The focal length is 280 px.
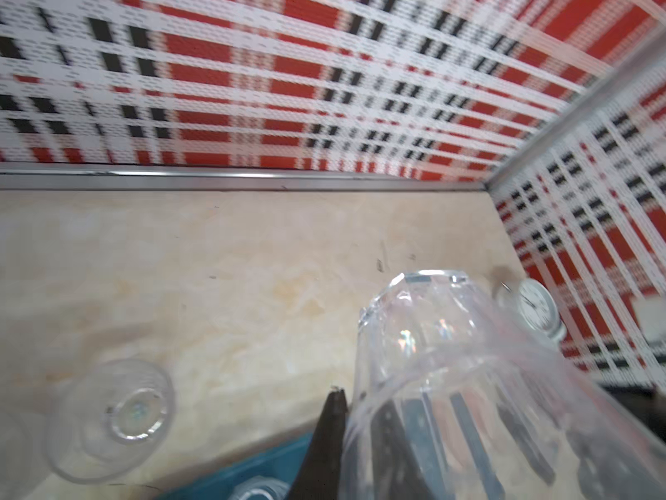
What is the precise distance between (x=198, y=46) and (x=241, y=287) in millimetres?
279

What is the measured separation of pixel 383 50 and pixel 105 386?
50.2cm

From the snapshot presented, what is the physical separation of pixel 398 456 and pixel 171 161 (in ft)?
1.74

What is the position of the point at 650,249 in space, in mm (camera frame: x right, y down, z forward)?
(577, -1, 460)

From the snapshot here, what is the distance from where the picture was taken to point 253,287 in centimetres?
41.4

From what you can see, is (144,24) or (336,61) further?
(336,61)

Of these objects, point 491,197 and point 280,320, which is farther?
point 491,197

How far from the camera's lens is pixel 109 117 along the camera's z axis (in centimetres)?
39.5

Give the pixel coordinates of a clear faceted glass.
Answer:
(423, 338)

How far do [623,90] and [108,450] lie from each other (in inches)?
36.04

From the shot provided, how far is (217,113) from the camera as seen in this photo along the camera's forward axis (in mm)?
423

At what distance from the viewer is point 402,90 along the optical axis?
0.45m

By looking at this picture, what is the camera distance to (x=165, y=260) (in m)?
0.39

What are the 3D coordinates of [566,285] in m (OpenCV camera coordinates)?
(0.531, 0.075, 0.593)

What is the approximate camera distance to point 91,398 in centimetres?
31.6

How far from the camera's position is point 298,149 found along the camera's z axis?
52.6 centimetres

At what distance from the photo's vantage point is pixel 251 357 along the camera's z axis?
0.38m

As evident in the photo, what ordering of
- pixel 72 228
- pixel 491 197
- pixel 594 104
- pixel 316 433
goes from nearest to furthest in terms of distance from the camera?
pixel 316 433 < pixel 72 228 < pixel 594 104 < pixel 491 197
